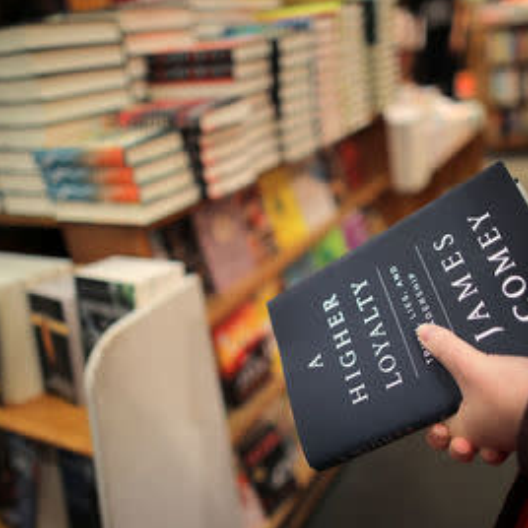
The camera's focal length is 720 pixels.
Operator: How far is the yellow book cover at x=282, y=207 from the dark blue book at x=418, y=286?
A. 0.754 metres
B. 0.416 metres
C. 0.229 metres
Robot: A. 0.754 metres
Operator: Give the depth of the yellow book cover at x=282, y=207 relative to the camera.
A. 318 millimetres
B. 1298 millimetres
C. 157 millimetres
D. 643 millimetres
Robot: B. 1298 millimetres
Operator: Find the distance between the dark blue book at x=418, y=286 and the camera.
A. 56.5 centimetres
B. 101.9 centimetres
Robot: A. 56.5 centimetres
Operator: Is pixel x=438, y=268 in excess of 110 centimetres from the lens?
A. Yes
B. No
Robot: B. No
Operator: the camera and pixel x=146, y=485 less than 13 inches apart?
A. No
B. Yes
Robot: A. No
